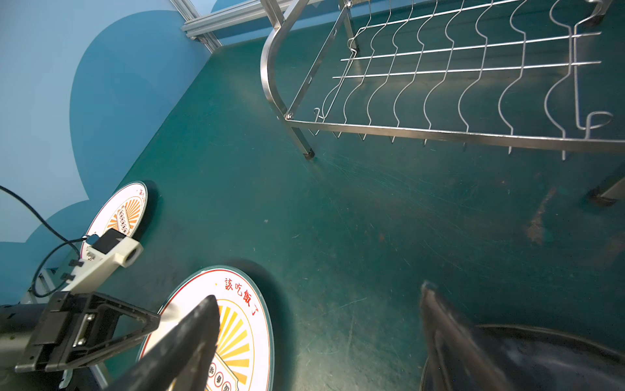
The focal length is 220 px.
Query: Is the target, the black plate at (540,358), left or right of where the fingers are? Use a full sentence.
Result: The side of the gripper that the black plate at (540,358) is on is the right.
Query: Give the along-axis distance from the fingertip plane to the black plate at (540,358). I need it in inches. Use a full sentence.
Result: Measured along the approach axis, the fingertips are short of the black plate at (540,358) by 0.9 inches.
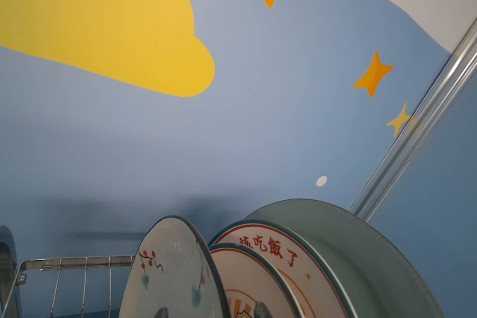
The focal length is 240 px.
Query: Is the target, the racked floral plate at (169,275), left or right of where the fingers are? Use a full sentence.
Result: The side of the gripper that the racked floral plate at (169,275) is on is the left.
Query: Give the along-axis distance from the fingertip plane to the racked floral plate at (169,275). I need it in inches. Use a full sentence.
Result: Measured along the approach axis, the fingertips are short of the racked floral plate at (169,275) by 2.6 inches.
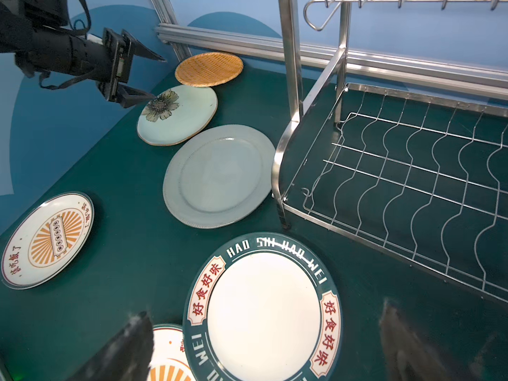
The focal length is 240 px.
Query: Give the along-axis distance from the fingertip plane to the lettered plate at (263,319). I need it in inches. Use a full sentence.
Result: Measured along the approach axis, the fingertips are short of the lettered plate at (263,319) by 5.6 inches.
